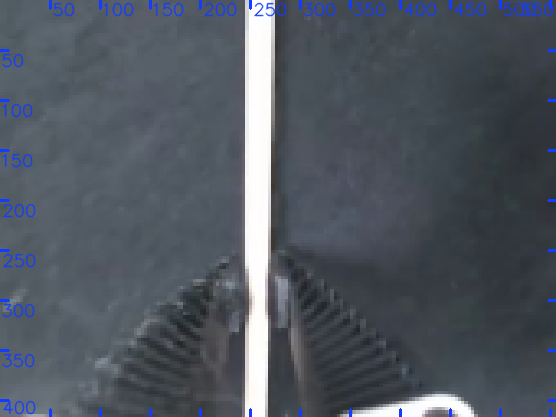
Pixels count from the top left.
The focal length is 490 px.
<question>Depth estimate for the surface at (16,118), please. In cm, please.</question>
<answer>10.5 centimeters</answer>
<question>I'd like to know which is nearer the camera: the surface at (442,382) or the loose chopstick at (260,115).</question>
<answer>the loose chopstick at (260,115)</answer>
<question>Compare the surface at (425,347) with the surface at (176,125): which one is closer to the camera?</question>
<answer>the surface at (176,125)</answer>
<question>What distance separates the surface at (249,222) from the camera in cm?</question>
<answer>11.9 centimeters</answer>
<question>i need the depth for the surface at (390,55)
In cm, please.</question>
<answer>11.3 centimeters</answer>
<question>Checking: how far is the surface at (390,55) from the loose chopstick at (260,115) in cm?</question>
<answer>3.3 centimeters</answer>
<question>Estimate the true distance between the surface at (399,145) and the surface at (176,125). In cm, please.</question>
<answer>5.4 centimeters</answer>
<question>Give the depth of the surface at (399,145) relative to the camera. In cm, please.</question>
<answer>11.9 centimeters</answer>
